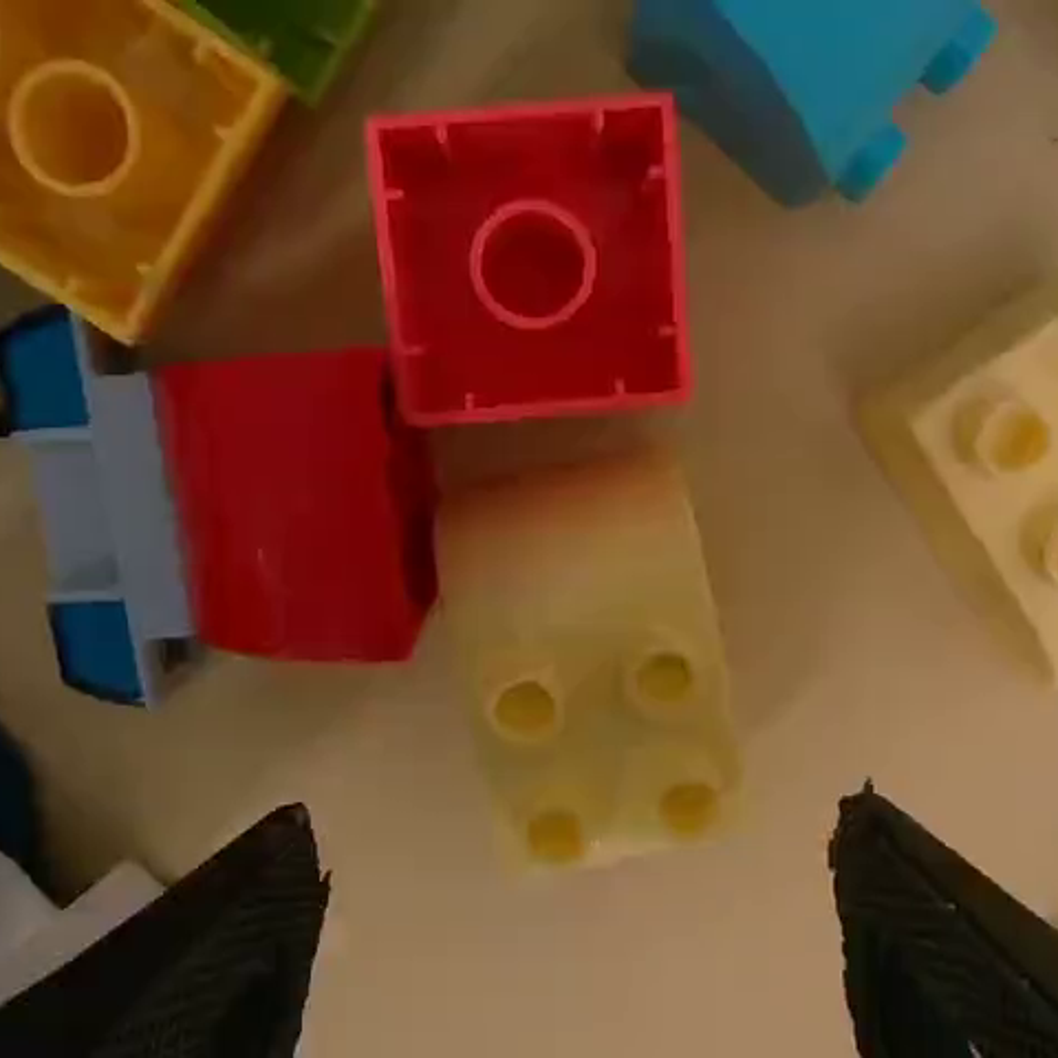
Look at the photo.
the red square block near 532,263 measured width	32 mm
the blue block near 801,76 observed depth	87 mm
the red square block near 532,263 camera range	96 mm
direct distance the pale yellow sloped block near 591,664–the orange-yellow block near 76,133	81 mm
